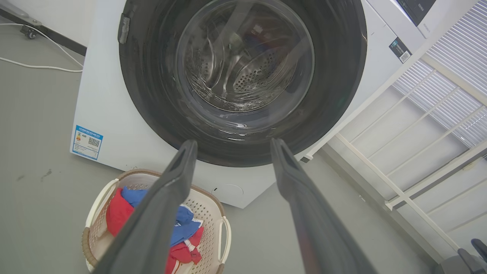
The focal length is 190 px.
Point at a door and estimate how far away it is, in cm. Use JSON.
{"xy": [152, 83], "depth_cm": 38.7}
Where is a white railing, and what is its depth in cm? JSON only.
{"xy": [404, 197], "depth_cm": 156.7}
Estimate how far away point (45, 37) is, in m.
0.832
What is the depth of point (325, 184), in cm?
138.9
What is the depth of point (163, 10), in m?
0.321
